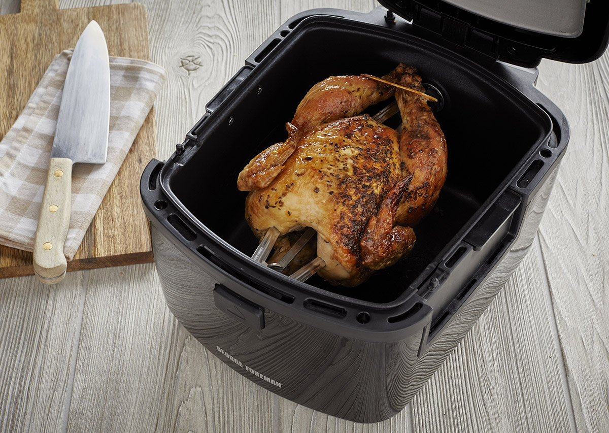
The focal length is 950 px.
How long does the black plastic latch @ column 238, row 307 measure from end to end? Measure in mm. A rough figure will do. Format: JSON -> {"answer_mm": 53}
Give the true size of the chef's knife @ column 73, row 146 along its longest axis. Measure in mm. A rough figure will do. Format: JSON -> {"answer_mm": 302}
